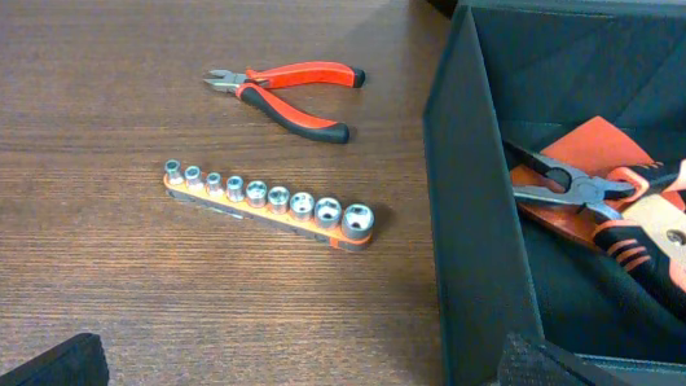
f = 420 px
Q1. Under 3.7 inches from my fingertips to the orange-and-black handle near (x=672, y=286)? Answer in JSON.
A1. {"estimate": false}

